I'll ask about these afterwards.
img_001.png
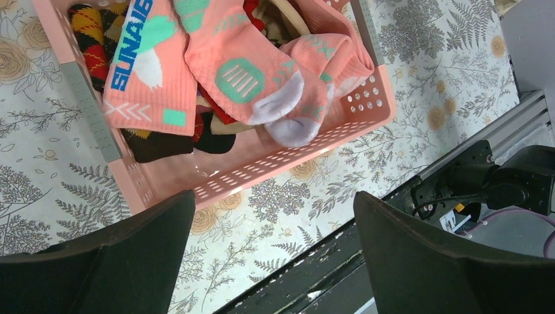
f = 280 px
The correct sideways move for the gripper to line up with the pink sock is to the left.
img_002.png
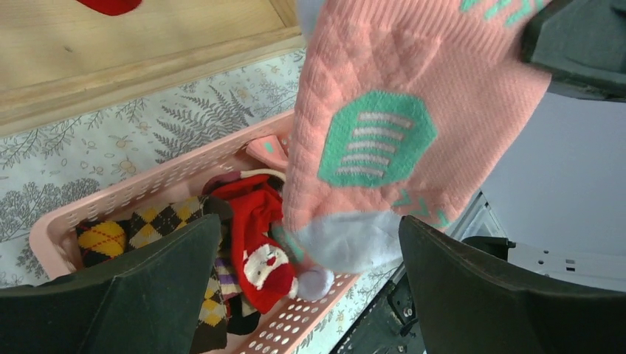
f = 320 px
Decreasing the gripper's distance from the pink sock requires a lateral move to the right.
